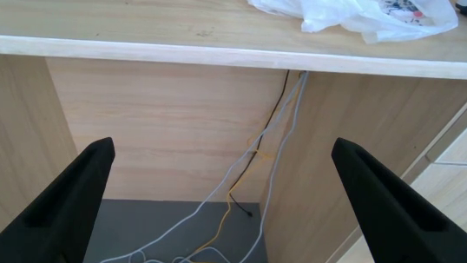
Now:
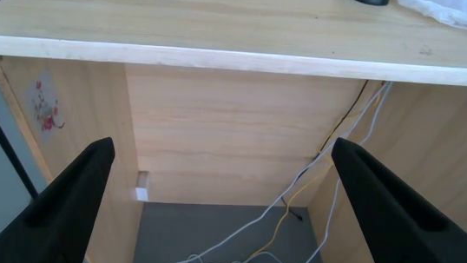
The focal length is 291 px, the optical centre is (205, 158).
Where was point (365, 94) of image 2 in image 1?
[288, 86]
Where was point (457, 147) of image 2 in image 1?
[348, 137]
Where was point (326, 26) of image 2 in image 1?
[110, 10]
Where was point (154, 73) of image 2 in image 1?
[75, 69]
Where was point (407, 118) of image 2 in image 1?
[319, 109]
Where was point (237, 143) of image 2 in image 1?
[173, 138]
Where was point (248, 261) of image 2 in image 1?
[191, 256]
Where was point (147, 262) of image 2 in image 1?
[90, 257]
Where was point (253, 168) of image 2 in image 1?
[195, 164]
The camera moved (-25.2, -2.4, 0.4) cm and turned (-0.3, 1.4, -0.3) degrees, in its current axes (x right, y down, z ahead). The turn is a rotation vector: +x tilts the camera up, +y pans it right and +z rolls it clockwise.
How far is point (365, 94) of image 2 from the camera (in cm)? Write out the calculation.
In image 1: (288, 86)
Lens distortion: small
Without the rotation = (288, 86) rotated by (0.3, -1.4, 0.3) degrees = (281, 85)
Shift in x = 281 - 365 = -84 px
Pixels from centre = 281 - 205 = 76 px
Depth = (focal length · move right - pixels from centre · move ahead) / shift = (291 · (-25.2) - 76 · 0.4) / (-84) = (-7333.2 - 30.4) / (-84) = -7363.6 / (-84) = 87.7 cm
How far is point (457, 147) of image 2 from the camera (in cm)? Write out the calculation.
In image 1: (348, 137)
Lens distortion: small
Without the rotation = (348, 137) rotated by (0.3, -1.4, 0.3) degrees = (339, 136)
Shift in x = 339 - 457 = -118 px
Pixels from centre = 339 - 205 = 134 px
Depth = (focal length · move right - pixels from centre · move ahead) / shift = (291 · (-25.2) - 134 · 0.4) / (-118) = (-7333.2 - 53.6) / (-118) = -7386.8 / (-118) = 62.6 cm
